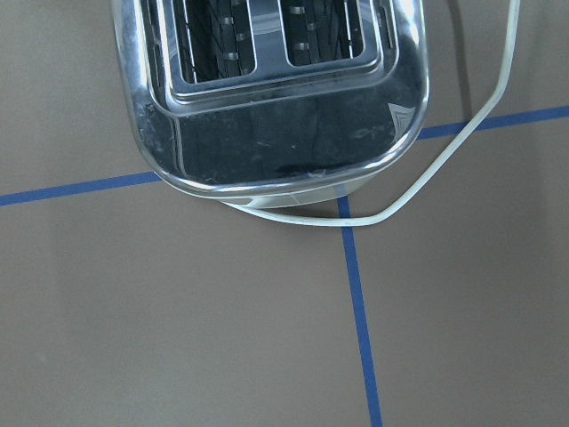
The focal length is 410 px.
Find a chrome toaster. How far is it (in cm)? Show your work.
Pixel: (268, 102)
Edge pixels: (128, 103), (426, 103)
Apparent size = 426 - 128 = 298 px
Physical size ≈ 14.6 cm
Distance from the camera = focal length * physical size / apparent size = 410 * 14.6 / 298 = 20.1 cm
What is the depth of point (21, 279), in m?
0.401
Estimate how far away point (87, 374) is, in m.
0.393
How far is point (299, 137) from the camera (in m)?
0.199
